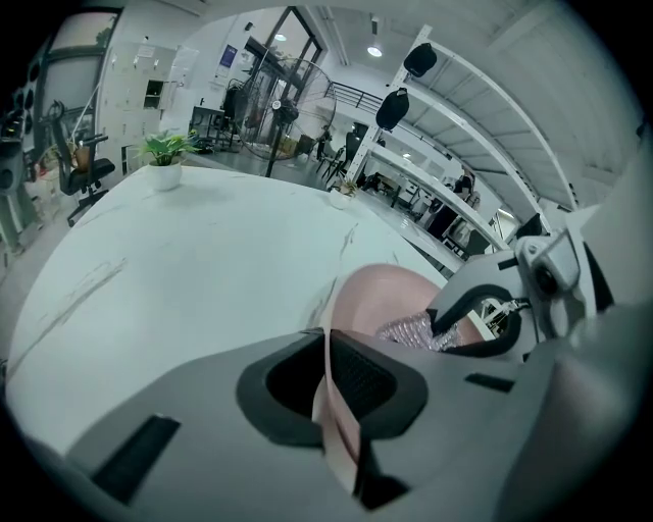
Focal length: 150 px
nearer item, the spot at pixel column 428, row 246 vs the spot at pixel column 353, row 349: The spot at pixel column 353, row 349
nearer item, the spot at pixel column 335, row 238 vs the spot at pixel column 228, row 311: The spot at pixel column 228, row 311
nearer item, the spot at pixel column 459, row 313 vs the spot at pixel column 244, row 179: The spot at pixel column 459, row 313
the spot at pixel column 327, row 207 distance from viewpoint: 37.3 centimetres
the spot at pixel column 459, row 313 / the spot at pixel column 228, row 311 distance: 18.3 centimetres
